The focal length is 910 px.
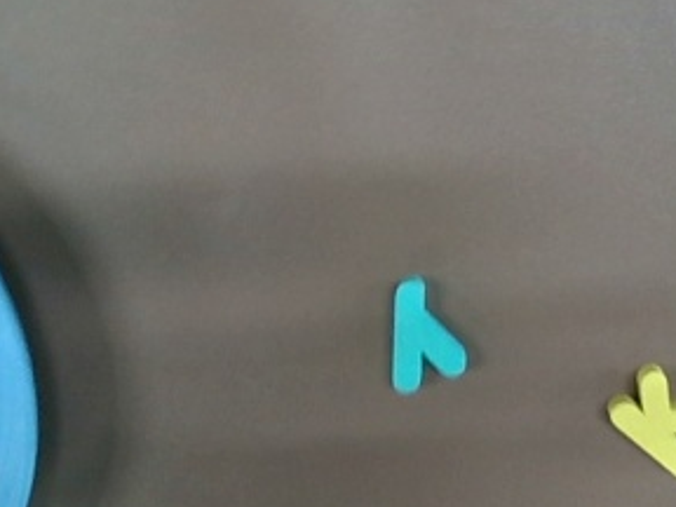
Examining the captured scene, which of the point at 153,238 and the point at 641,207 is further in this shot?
the point at 153,238

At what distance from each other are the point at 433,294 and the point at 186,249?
78 millimetres

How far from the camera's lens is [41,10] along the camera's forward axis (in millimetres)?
282

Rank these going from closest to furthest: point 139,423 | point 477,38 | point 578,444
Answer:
point 477,38, point 578,444, point 139,423

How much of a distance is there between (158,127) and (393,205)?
0.247 ft

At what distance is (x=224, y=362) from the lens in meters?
0.30

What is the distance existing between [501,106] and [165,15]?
0.10 metres

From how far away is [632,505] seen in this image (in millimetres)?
285

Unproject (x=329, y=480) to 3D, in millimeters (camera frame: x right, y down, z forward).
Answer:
(-2, 75, 300)

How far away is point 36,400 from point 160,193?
0.08 m

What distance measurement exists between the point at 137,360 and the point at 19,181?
67 millimetres

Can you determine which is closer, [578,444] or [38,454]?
[578,444]

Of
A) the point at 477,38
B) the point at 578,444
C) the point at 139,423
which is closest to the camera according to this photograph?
the point at 477,38

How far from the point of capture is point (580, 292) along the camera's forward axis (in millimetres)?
274

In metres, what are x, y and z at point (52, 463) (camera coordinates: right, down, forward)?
(-0.096, 0.071, 0.313)

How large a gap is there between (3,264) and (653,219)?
205 millimetres

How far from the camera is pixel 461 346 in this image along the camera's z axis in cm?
27.8

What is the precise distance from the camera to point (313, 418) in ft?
0.97

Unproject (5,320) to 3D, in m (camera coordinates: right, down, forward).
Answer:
(-0.098, 0.020, 0.279)

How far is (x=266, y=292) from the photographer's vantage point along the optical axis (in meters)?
0.29

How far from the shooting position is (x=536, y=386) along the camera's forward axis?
0.926 ft

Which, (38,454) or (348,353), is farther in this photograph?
(38,454)

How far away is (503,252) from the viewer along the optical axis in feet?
0.90
